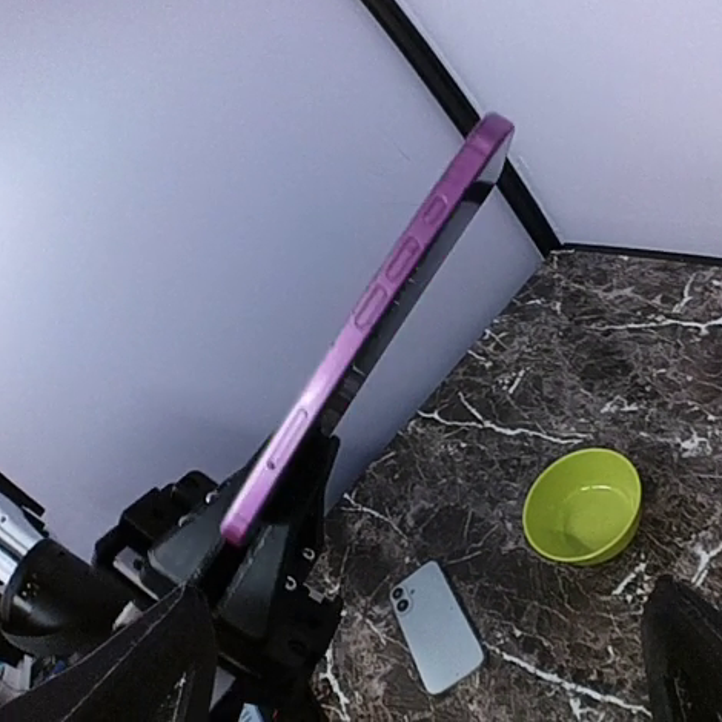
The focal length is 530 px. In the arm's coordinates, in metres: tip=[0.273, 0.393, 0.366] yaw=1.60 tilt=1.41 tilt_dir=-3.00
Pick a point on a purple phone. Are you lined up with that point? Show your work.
Purple phone: at (458, 195)
Where the gripper would land if lowered straight down: below the picture
Gap right in the picture ≈ 0.035 m
Gap up in the picture ≈ 0.087 m
Picture right, in the arm's axes = (cos(yaw), sin(yaw)) = (cos(1.60), sin(1.60)) = (-0.029, 1.000)
Picture up, in the arm's axes = (-sin(yaw), cos(yaw)) = (-1.000, -0.029)
Move = gap right × picture right + gap up × picture up = 0.035 × (-0.029, 1.000) + 0.087 × (-1.000, -0.029) = (-0.088, 0.032) m
New position = tip + move = (0.273, 0.393) + (-0.088, 0.032) = (0.185, 0.425) m
Distance to move = √((-0.088)² + 0.032²) = 0.094 m
Lined up (within 0.02 m)? 0.094 ≥ 0.02, so no
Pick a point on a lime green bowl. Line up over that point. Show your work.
Lime green bowl: at (581, 515)
Where the gripper would land if lowered straight down: below the picture
Gap right in the picture ≈ -0.050 m
Gap up in the picture ≈ 0.246 m
Picture right, in the arm's axes = (cos(yaw), sin(yaw)) = (cos(1.60), sin(1.60)) = (-0.029, 1.000)
Picture up, in the arm's axes = (-sin(yaw), cos(yaw)) = (-1.000, -0.029)
Move = gap right × picture right + gap up × picture up = -0.050 × (-0.029, 1.000) + 0.246 × (-1.000, -0.029) = (-0.245, -0.057) m
New position = tip + move = (0.273, 0.393) + (-0.245, -0.057) = (0.028, 0.336) m
Distance to move = √((-0.245)² + (-0.057)²) = 0.252 m
Lined up already (within 0.02 m)? 0.252 ≥ 0.02, so no
